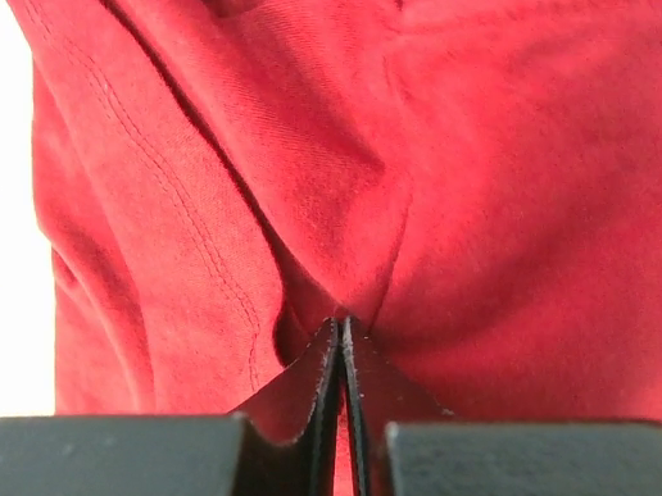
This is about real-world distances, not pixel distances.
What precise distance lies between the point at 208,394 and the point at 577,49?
0.15 m

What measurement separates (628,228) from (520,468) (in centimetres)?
9.8

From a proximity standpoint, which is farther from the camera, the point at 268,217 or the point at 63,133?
the point at 63,133

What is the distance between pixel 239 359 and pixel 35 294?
0.411 ft

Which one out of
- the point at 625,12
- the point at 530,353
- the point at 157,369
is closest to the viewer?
the point at 625,12

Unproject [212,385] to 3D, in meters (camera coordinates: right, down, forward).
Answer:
(-0.040, 0.046, 0.168)

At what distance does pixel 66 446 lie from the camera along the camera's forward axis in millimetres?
34

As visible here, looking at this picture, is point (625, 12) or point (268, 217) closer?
point (625, 12)

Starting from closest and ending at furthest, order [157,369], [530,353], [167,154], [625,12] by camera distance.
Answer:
[625,12]
[530,353]
[167,154]
[157,369]

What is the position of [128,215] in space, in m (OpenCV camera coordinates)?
(-0.061, -0.010, 0.152)

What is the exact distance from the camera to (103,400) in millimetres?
195

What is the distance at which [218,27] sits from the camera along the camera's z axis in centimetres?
13.8

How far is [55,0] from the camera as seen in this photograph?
6.02 inches

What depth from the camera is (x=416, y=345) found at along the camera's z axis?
5.07 inches

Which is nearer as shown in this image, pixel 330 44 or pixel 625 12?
pixel 625 12

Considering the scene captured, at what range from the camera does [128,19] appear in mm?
148

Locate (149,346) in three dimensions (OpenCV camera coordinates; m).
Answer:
(-0.061, 0.033, 0.168)

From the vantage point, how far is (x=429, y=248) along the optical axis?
0.398ft

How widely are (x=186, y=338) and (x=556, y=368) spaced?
0.11m

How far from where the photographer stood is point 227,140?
0.435 feet

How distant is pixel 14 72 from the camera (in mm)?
193

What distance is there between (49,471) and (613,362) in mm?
122

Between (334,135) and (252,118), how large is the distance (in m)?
0.02
